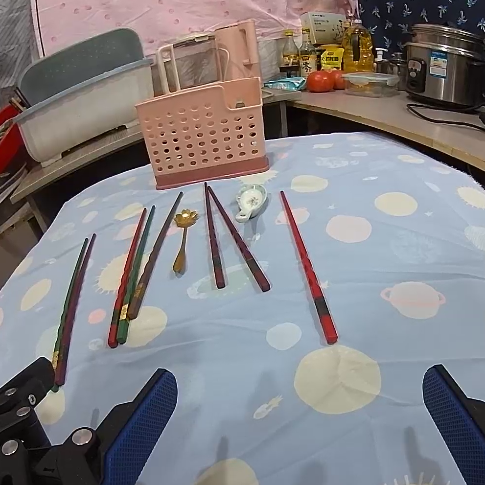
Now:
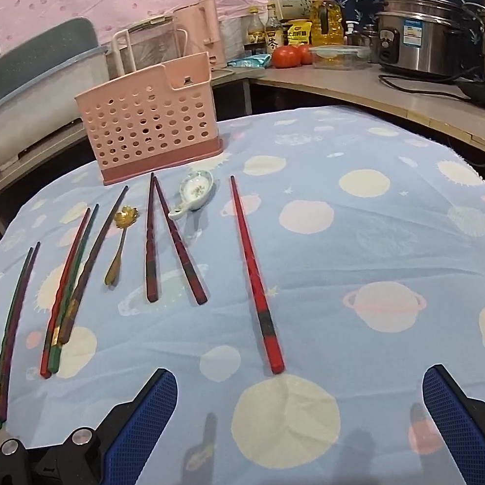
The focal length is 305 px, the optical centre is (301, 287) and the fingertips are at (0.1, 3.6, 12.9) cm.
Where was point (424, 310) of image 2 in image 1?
[444, 304]
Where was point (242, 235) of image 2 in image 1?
[296, 240]
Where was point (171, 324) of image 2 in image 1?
[237, 306]
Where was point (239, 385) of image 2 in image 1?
[300, 352]
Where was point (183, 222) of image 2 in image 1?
[241, 227]
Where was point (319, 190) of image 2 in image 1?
[358, 207]
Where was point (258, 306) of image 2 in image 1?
[314, 294]
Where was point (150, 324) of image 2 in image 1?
[219, 306]
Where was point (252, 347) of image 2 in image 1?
[310, 324]
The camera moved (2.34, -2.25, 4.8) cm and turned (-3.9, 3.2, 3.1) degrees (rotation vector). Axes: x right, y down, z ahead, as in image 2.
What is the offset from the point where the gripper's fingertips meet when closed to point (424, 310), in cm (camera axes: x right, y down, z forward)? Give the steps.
Same point in image 1: (444, 304)
Lens distortion: noticeable, but triangulation still works here
Corrected for the turn = (444, 304) rotated by (3.9, -3.2, -3.1) degrees = (424, 276)
Disparity in y = 276 - 310 = -34 px
Pixels from centre = 276 - 287 = -11 px
Depth = (focal length · move down - pixels from centre · move ahead) / disparity = (305 · (-2.25) - (-11) · 4.8) / (-34) = (-686.25 - (-52.8)) / (-34) = -633.45 / (-34) = 18.6 cm
Right of the camera ≈ 7.9 cm
Down from the camera ≈ 1.4 cm
From the fingertips = (right, down, depth) - fingertips = (7.9, 1.4, 18.6) - (0.1, 3.6, 12.9) = (7.8, -2.2, 5.7) cm
Would closing now pinch that exact spot? no
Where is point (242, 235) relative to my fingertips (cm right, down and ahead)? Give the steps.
Same point in image 1: (296, 240)
Lens distortion: small
Corrected for the turn = (296, 240) rotated by (3.9, -3.2, -3.1) degrees = (276, 219)
Disparity in x = 276 - 242 = 34 px
Pixels from centre = 276 - 301 = -25 px
Depth = (focal length · move right - pixels from centre · move ahead) / disparity = (305 · 2.34 - (-25) · 4.8) / 34 = (713.7 - (-120)) / 34 = 833.7 / 34 = 24.5 cm
Right of the camera ≈ -4.9 cm
Down from the camera ≈ -4.3 cm
From the fingertips = (right, down, depth) - fingertips = (-4.9, -4.3, 24.5) - (0.1, 3.6, 12.9) = (-5.0, -7.9, 11.6) cm
Would closing now pinch that exact spot? no
